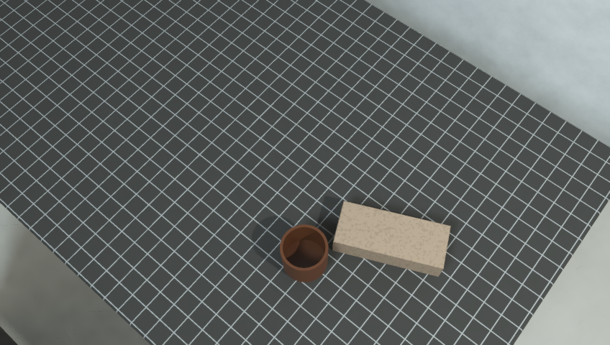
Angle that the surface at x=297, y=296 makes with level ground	0°
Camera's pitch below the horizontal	64°
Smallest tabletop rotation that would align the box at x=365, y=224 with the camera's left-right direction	15°
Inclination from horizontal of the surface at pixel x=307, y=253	0°
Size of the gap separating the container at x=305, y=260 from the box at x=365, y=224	0.008 m
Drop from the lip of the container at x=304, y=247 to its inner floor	0.042 m
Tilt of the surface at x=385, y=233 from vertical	90°
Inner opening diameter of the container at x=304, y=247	0.048 m
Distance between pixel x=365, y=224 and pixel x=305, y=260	0.082 m
